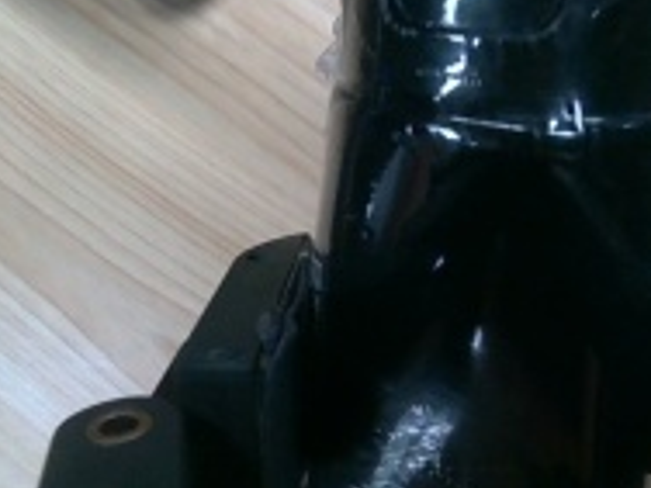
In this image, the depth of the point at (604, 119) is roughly 7cm.
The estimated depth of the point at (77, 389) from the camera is 20cm.
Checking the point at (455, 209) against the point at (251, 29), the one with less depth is the point at (455, 209).
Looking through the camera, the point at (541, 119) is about 7cm away.
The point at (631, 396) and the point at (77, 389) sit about 16cm from each other.
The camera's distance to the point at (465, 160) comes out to 7cm.
